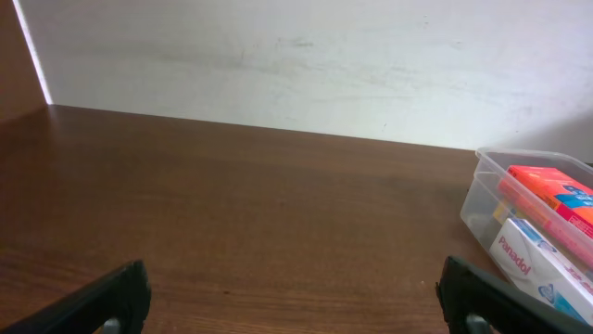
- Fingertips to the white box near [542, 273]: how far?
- 31.6 centimetres.
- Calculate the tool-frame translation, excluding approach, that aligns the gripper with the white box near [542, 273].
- Right by 23.9 centimetres; down by 14.8 centimetres.
